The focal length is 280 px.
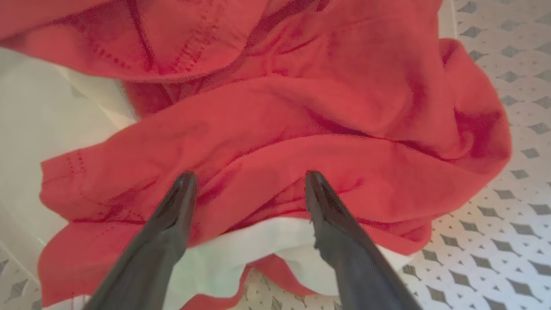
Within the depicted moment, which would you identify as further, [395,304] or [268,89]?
[268,89]

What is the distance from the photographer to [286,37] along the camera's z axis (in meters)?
0.107

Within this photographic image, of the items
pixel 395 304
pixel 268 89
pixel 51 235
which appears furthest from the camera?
pixel 51 235

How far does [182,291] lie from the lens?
4.70 inches

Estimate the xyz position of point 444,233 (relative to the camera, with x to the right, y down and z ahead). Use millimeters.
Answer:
(81, 38, 137)

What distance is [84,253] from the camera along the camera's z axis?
0.110 meters

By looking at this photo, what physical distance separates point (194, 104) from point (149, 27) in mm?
30

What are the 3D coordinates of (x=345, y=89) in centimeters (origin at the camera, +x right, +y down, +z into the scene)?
(2.8, -2.7, 11.2)

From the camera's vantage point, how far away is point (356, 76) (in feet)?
0.366

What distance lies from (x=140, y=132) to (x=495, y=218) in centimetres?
16.1

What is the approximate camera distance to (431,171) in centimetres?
11.8

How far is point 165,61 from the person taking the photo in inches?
3.65

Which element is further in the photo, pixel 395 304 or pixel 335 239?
pixel 335 239

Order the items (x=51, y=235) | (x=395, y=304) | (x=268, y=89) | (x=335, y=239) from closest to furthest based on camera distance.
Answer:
(x=395, y=304) < (x=335, y=239) < (x=268, y=89) < (x=51, y=235)

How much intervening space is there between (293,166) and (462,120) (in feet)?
0.243

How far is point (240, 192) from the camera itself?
10.9 centimetres

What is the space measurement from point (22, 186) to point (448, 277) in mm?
195

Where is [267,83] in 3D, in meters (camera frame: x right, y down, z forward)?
(-0.003, -0.027, 0.105)

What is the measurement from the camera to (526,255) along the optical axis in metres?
0.114

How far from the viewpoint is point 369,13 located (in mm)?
100

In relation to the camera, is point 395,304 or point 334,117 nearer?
point 395,304

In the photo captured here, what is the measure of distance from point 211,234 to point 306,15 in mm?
94

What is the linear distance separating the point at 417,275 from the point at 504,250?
3.7 cm
